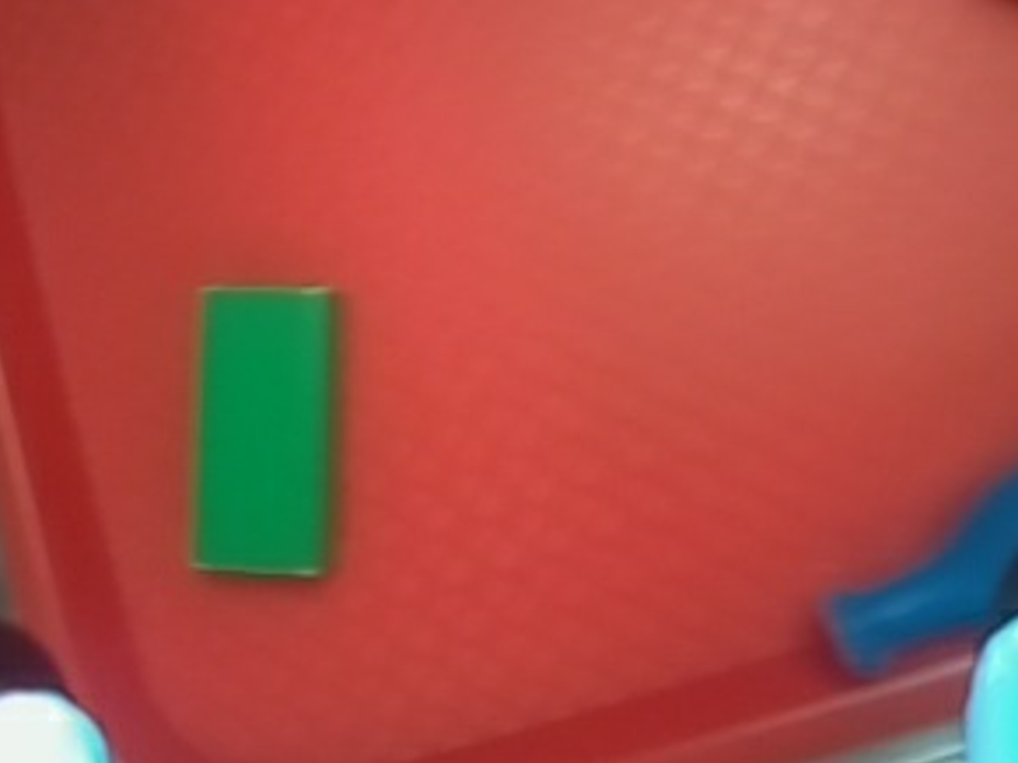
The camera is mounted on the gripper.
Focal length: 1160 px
Input: So how long's the green block near (271, 337)? Answer in a sentence.
Output: I'd guess 7.0 centimetres.
Input: What's the distance to the green block near (271, 337) from the camera position? Tell me briefly.
Output: Somewhere near 28.9 centimetres.
Input: How wide does the hand have to open to take the green block near (271, 337)? Tell me briefly.
Output: The green block near (271, 337): about 3.4 centimetres.
